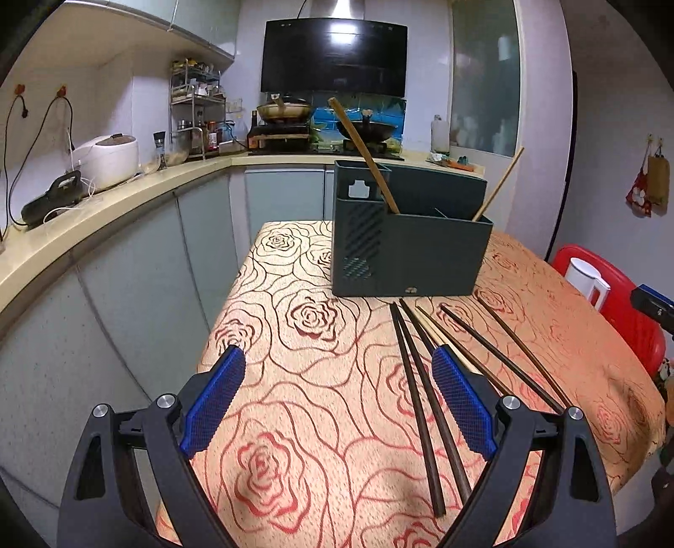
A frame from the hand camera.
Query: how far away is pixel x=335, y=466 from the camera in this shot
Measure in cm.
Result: Approx. 15.2 cm
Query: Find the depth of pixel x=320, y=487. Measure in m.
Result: Approx. 0.138 m
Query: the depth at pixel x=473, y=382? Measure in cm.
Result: Approx. 8.0 cm
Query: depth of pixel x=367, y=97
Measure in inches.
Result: Approx. 51.6 in
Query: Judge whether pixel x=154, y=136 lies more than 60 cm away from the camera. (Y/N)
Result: Y
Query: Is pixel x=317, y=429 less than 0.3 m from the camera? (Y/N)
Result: Y
